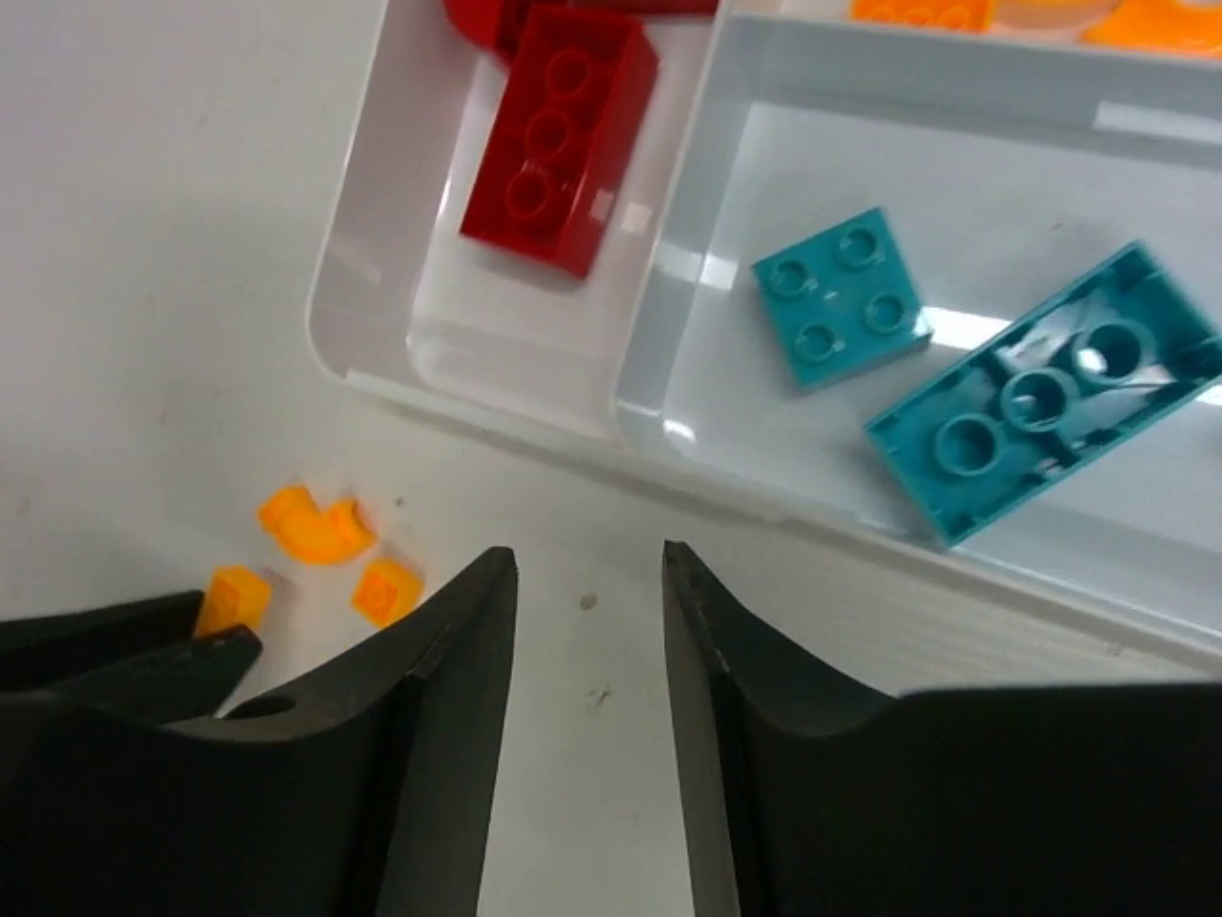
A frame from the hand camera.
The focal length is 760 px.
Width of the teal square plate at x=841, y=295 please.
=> About 0.031 m across.
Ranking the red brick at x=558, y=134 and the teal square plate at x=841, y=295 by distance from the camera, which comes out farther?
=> The red brick is deeper.
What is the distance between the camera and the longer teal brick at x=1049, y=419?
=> Approximately 0.153 m.
